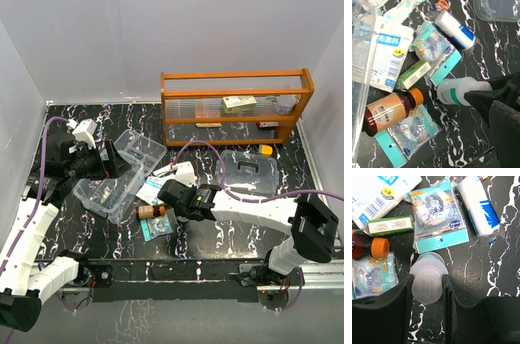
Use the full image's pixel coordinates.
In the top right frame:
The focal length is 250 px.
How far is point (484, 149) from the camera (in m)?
0.500
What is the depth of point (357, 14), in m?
0.313
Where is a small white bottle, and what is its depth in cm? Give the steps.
Position in the image: (459, 91)
Edges: (464, 77), (464, 105)
Size in pixels = 105 - 77 = 28 px
Real size ≈ 4.4 cm
Depth = focal length · real size / size in pixels = 250 · 4.4 / 28 = 39.3 cm
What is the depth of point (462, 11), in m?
0.494
